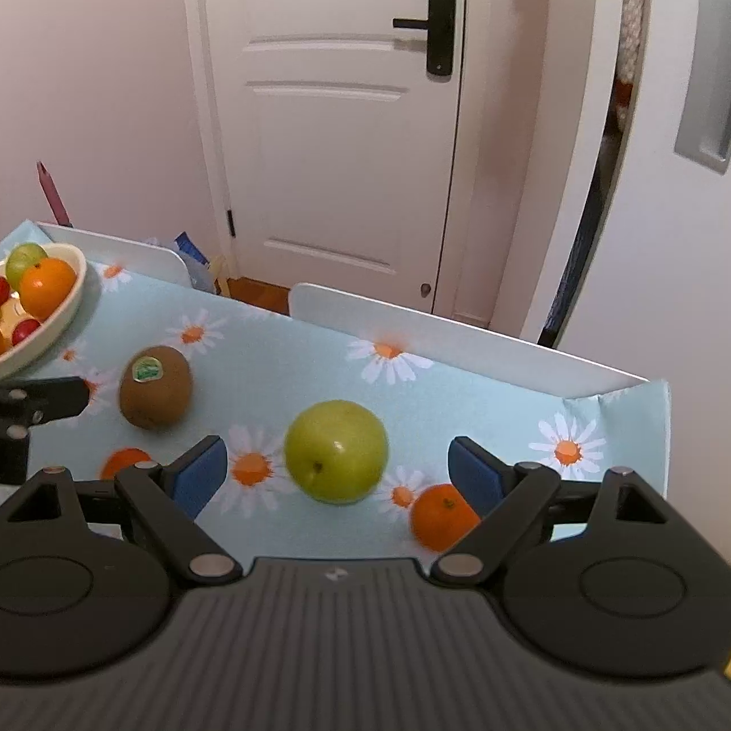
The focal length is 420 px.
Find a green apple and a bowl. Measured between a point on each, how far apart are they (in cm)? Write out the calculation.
Green apple: pixel (336, 445), depth ≈ 20.2 cm
Bowl: pixel (17, 355), depth ≈ 27.4 cm
Offset across the image ≈ 26.1 cm
Depth offset = 27.4 − 20.2 = 7.2 cm
Straight-line distance = √(offset across the image² + depth offset²) = √(26.1² + 7.2²) = 27.1 cm
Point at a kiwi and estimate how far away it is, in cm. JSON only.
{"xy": [156, 383], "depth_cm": 24.6}
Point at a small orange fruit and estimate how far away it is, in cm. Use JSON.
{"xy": [46, 284], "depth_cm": 31.5}
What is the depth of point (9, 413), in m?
0.118
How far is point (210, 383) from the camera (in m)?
0.291
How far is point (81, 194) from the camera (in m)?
0.927
